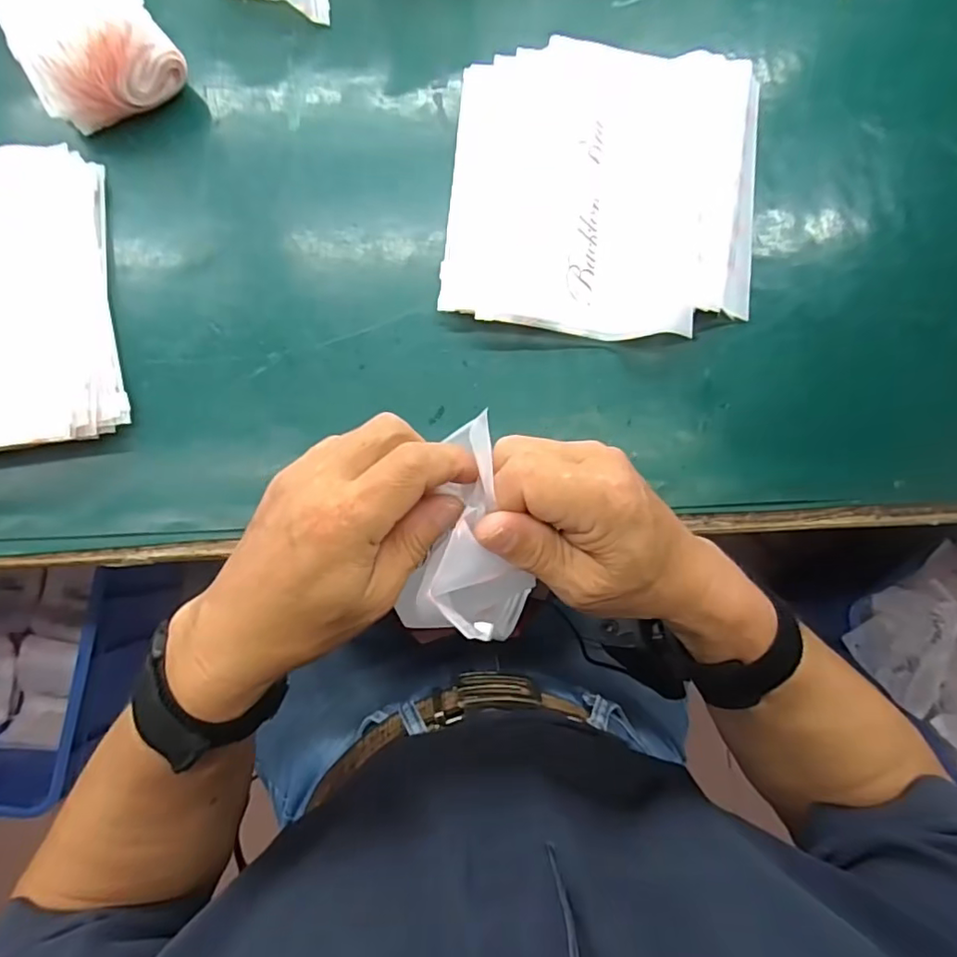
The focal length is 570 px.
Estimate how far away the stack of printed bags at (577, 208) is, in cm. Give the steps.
Edges: (449, 194), (754, 192)
Actual span ≈ 21.0 cm
Apparent span = √((754 - 449)² + (194 - 192)²) = 305 px
Depth = focal length × actual span / apparent span = 570 × 21.0 / 305 = 39.2 cm
